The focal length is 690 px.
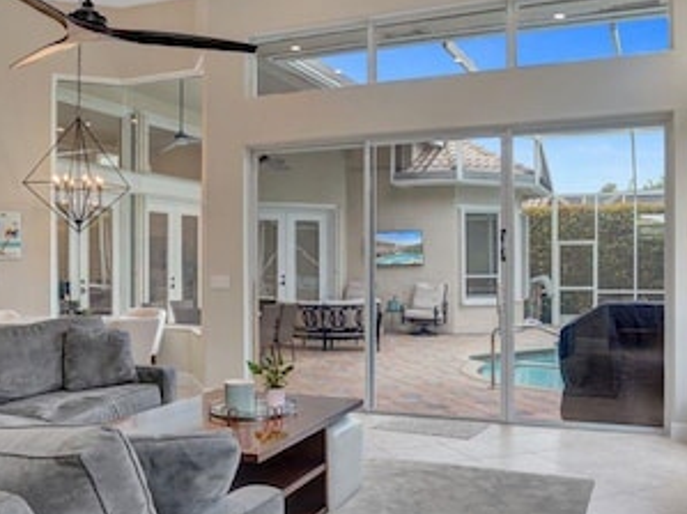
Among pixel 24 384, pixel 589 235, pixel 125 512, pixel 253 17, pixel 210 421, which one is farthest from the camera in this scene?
pixel 253 17

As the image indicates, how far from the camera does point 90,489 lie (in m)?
1.47

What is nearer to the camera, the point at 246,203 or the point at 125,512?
the point at 125,512

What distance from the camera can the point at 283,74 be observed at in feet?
20.5

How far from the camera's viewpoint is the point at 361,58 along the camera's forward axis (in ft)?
19.6

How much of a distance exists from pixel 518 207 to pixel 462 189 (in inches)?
20.3

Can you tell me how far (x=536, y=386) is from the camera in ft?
18.1

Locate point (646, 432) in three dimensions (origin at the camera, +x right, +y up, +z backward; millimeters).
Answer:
(2193, -1265, -4977)

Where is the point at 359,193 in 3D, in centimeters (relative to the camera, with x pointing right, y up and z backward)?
(15, 56, -606)

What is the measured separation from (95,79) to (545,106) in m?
4.76

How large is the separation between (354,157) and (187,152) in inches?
125

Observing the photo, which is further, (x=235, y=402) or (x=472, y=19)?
(x=472, y=19)

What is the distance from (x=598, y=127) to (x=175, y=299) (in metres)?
5.21

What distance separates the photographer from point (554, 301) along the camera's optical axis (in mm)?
5277

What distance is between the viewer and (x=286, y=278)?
6887 mm

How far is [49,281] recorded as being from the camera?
725 centimetres

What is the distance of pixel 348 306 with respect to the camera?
6.73 metres

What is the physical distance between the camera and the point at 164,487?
1793mm

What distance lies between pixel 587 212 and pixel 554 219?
9.4 inches

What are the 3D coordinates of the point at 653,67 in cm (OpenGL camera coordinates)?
(221, 135, -486)

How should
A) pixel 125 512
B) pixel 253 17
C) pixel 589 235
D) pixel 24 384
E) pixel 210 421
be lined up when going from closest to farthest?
pixel 125 512 → pixel 210 421 → pixel 24 384 → pixel 589 235 → pixel 253 17

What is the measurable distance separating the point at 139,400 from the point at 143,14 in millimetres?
4641

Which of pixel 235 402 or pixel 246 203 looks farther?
pixel 246 203
